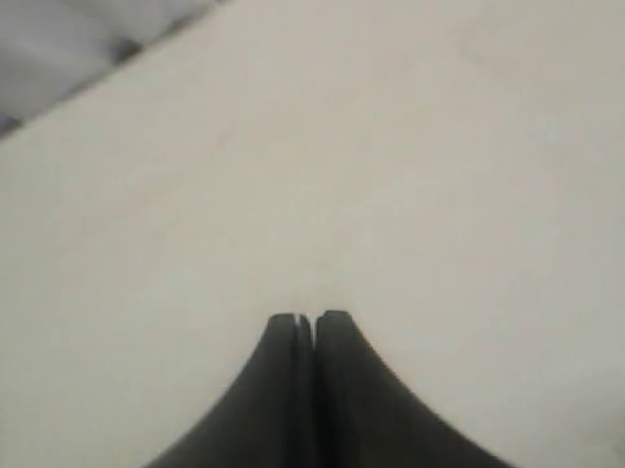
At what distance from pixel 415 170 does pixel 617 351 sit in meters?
0.14

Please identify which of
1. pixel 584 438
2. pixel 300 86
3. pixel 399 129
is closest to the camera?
pixel 584 438

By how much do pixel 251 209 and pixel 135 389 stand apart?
139mm

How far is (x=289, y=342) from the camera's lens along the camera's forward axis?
0.332 feet

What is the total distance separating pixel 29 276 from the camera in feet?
1.64

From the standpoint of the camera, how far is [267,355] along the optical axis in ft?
0.32

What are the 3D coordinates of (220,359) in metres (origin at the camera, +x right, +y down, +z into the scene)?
(-0.057, 0.077, 0.397)

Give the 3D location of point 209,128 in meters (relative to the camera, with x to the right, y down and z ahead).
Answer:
(-0.074, -0.076, 0.457)

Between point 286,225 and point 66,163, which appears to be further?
point 66,163

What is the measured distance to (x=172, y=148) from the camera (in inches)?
18.43

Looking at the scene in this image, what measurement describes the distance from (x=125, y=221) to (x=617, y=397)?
0.34m

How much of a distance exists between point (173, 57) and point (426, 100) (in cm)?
21.8

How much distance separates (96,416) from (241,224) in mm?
160

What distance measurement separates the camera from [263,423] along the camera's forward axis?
78 mm

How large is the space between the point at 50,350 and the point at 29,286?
2.35 inches

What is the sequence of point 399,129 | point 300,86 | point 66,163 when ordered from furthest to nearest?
point 66,163 → point 300,86 → point 399,129

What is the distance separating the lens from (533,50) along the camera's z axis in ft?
1.18

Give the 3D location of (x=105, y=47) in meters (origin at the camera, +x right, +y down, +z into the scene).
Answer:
(-0.162, -0.147, 0.501)

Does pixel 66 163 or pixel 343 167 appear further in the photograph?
pixel 66 163

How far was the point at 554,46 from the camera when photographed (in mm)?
354

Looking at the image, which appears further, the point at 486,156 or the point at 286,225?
the point at 286,225

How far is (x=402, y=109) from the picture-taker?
387mm

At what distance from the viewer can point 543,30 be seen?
0.36 metres
